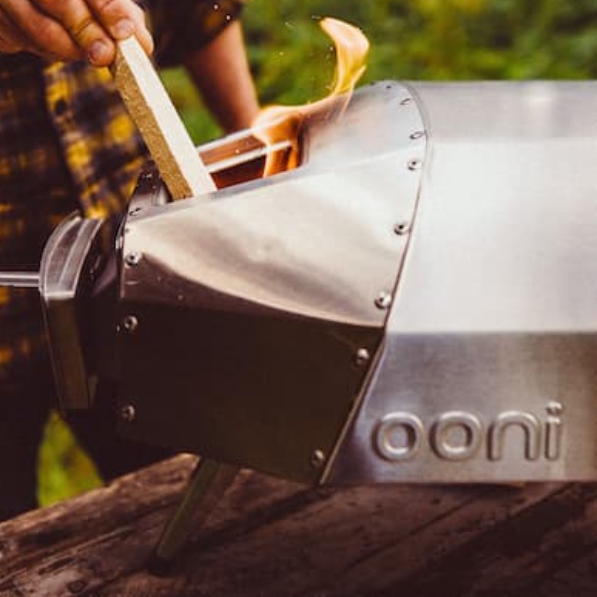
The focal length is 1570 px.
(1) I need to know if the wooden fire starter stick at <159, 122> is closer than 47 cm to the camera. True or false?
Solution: False.
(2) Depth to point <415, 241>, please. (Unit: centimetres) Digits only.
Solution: 89.4
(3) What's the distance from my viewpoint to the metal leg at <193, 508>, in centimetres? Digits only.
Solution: 106.0
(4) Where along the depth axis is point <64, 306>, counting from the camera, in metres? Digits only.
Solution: 0.950
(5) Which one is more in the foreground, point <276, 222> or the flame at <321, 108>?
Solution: point <276, 222>
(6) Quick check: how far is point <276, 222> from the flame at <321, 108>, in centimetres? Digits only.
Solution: 16.4
